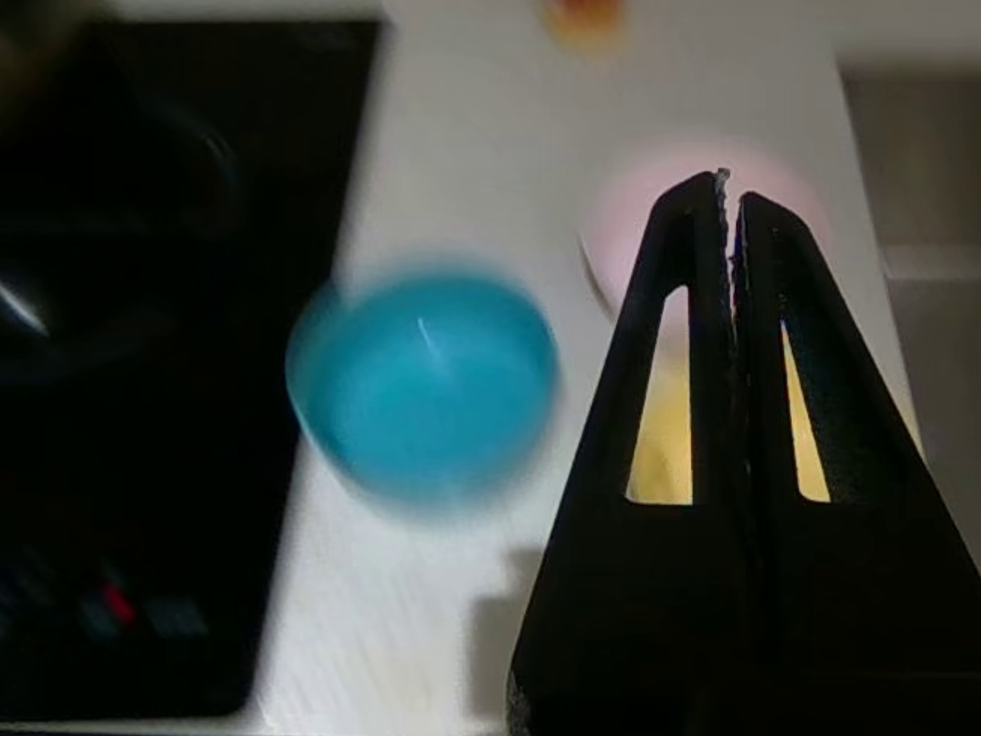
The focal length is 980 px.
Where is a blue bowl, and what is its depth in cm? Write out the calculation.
Pixel: (418, 359)
Endpoints: (289, 389), (555, 389)
Size in the image = 555 − 289 = 266 px
Physical size ≈ 11.7 cm
Depth = focal length × physical size ÷ size in the image = 980 × 11.7 ÷ 266 = 43.1 cm
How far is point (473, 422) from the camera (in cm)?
45.1
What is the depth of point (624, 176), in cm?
52.0
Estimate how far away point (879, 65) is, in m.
0.639
